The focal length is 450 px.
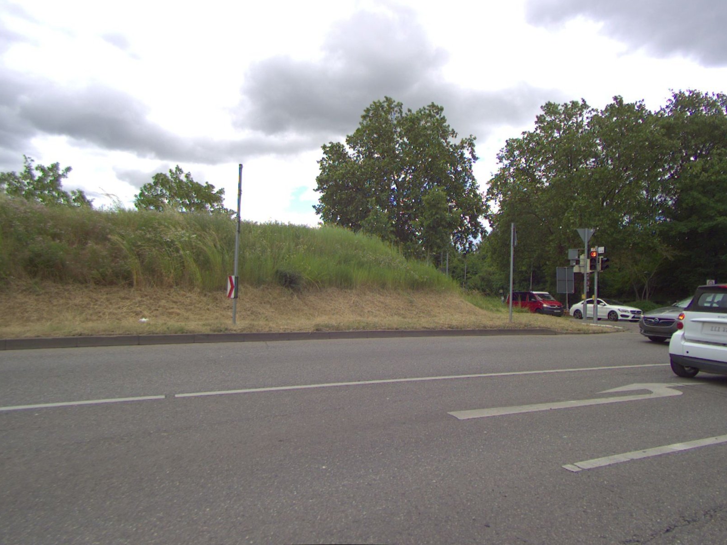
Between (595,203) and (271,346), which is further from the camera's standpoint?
(595,203)

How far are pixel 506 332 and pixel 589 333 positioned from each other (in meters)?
2.70

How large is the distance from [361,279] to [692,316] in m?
10.1

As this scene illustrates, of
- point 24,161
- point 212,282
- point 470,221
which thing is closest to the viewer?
point 212,282

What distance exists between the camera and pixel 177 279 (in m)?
12.1

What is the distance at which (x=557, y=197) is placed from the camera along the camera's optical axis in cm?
4024

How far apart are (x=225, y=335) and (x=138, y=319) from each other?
1950mm

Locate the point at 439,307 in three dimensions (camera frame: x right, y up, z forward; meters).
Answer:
(2.71, -1.20, 16.23)

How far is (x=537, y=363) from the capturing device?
25.5 ft

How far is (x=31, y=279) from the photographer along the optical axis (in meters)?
9.99

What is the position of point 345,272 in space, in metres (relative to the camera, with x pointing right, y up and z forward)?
(-0.63, 0.01, 15.37)

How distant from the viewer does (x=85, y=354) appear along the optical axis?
6.72 meters

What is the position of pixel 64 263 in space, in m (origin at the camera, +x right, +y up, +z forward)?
(-7.25, 0.22, 10.52)

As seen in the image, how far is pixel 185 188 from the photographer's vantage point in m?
29.9

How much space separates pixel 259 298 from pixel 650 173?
143ft

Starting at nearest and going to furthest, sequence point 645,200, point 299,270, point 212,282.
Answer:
1. point 212,282
2. point 299,270
3. point 645,200

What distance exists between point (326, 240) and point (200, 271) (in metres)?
5.80

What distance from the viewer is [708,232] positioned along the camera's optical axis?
4591 centimetres

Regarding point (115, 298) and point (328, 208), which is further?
point (328, 208)

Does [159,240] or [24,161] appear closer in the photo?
[159,240]

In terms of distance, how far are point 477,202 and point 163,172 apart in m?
24.8

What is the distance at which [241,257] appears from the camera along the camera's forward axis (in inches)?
543

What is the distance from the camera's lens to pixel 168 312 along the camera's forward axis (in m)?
10.8
